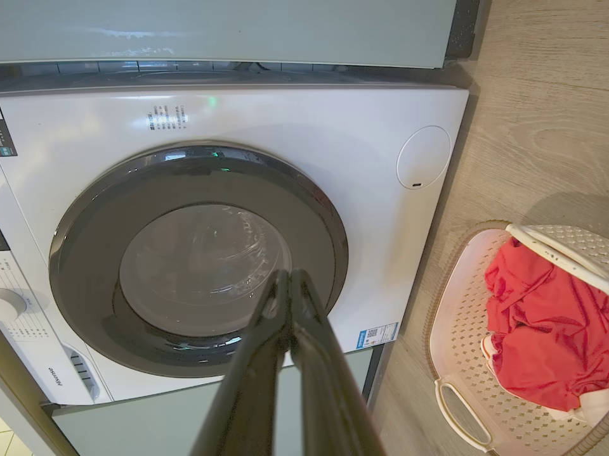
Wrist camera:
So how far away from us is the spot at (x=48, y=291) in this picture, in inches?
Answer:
The camera is 18.6 inches from the spot at (x=48, y=291).
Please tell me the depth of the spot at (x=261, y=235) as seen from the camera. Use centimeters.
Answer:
About 56.2 centimeters from the camera.
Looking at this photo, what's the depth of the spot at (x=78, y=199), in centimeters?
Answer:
40.2 centimeters or so.
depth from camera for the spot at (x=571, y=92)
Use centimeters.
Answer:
The depth is 41.8 centimeters.
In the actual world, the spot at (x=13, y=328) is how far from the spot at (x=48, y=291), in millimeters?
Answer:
About 108 millimeters.
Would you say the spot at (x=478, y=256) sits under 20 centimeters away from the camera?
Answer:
Nope
